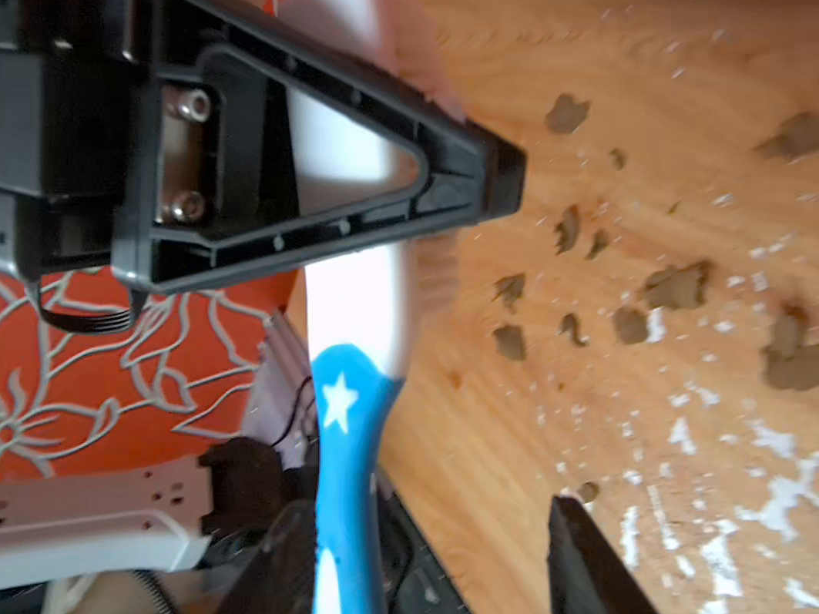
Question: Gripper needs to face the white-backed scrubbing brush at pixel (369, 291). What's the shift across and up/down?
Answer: Left: 1.6 cm, up: 2.3 cm.

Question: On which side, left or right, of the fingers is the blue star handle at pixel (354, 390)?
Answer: Left.

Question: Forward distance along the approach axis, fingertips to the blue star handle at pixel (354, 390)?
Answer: 3.0 cm.

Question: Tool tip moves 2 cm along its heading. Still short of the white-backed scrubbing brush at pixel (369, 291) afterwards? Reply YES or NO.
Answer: YES.

